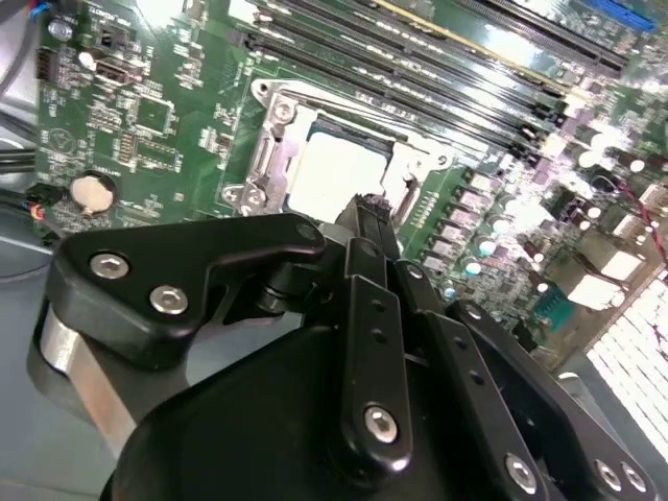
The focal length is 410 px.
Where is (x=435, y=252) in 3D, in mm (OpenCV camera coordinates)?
(57, 2, 231)

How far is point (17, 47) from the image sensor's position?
19.1 cm

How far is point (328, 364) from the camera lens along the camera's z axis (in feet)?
0.262

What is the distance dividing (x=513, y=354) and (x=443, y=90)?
13.1 cm

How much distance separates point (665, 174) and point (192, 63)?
23.5cm

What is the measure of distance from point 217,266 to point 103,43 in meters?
0.149

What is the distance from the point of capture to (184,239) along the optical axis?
88 millimetres

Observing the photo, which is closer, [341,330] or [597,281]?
[341,330]

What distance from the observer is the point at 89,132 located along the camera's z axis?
0.650 ft

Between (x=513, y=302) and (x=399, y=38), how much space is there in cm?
16.9

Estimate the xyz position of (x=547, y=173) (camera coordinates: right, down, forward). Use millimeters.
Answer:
(111, -39, 213)

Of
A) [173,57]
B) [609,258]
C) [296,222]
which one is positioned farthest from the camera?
[609,258]

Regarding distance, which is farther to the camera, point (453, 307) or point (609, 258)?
point (609, 258)

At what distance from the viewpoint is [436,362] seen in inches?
3.46

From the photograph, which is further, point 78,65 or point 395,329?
point 78,65

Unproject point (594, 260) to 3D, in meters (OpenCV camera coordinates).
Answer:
(0.140, 0.007, 0.218)

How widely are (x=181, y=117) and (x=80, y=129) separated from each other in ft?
0.164

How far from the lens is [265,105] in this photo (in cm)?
19.2

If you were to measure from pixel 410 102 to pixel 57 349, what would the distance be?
170 millimetres

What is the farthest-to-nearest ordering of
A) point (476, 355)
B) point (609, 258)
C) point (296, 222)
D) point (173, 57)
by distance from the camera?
point (609, 258), point (173, 57), point (296, 222), point (476, 355)

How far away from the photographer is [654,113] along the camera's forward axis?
199 millimetres

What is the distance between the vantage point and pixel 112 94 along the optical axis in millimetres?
190

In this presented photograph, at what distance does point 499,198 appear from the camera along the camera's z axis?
0.721ft
